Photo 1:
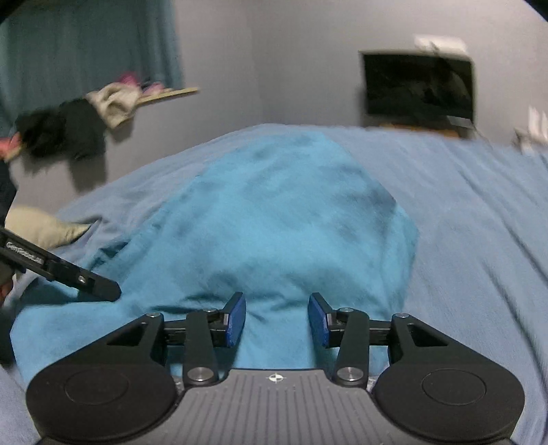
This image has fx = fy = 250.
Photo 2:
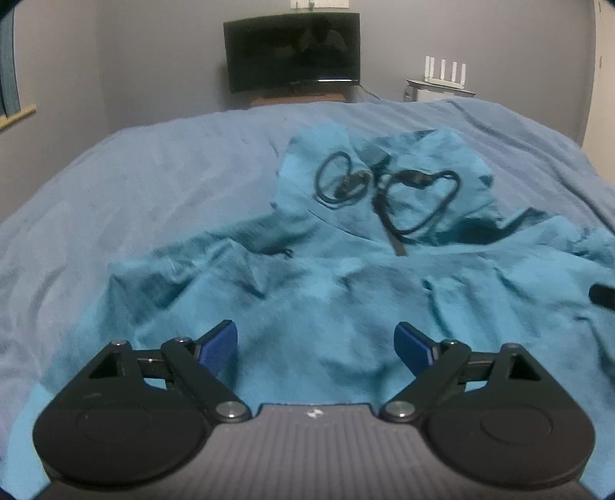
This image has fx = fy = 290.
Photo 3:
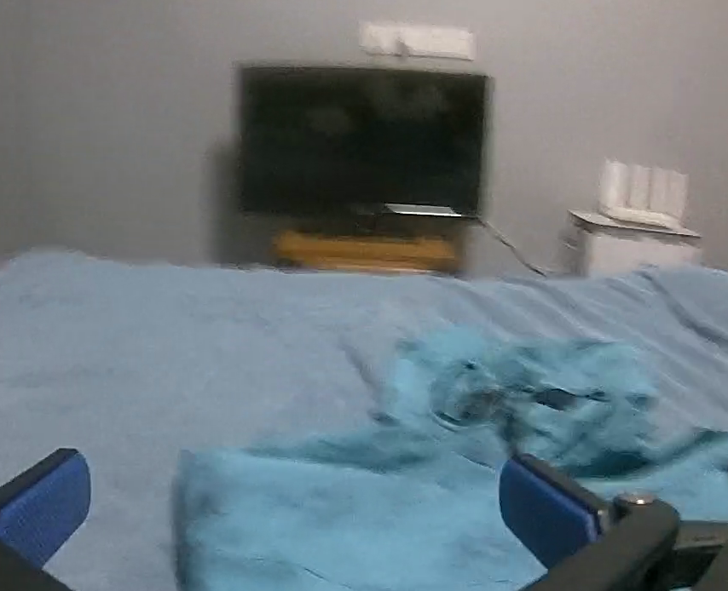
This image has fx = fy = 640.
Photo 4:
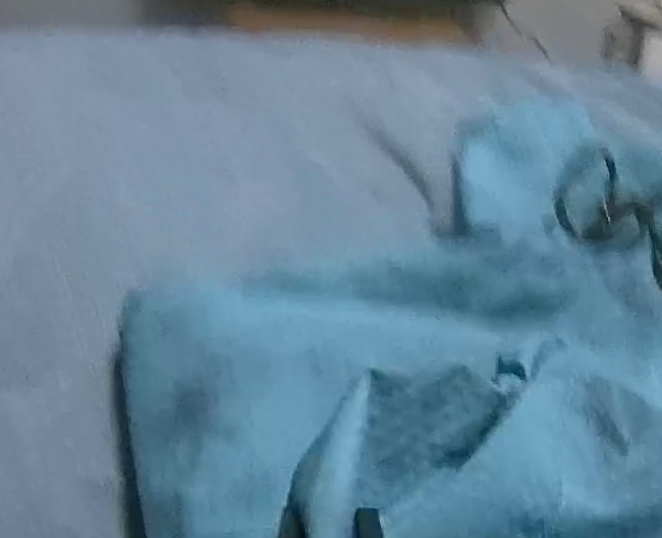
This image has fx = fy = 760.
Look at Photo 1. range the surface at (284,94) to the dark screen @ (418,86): 1.06 m
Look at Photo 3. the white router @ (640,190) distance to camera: 1.99 m
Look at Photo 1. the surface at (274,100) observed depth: 1.91 m
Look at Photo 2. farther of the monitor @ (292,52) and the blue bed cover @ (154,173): the monitor
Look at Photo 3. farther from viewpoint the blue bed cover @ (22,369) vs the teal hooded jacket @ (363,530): the blue bed cover
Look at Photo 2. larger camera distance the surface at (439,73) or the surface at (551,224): the surface at (439,73)
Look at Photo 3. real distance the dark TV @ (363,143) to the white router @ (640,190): 0.95 m
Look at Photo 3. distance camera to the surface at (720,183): 1.97 m
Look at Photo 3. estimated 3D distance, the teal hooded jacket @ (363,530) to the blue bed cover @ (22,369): 0.46 m
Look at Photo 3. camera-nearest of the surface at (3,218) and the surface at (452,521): the surface at (452,521)
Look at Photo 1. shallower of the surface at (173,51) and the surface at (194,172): the surface at (194,172)
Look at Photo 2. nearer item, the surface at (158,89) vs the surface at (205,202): the surface at (205,202)
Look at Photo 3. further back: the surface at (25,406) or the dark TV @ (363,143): the dark TV @ (363,143)
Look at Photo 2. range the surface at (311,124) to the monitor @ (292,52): 1.06 m
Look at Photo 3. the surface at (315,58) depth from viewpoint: 1.92 m
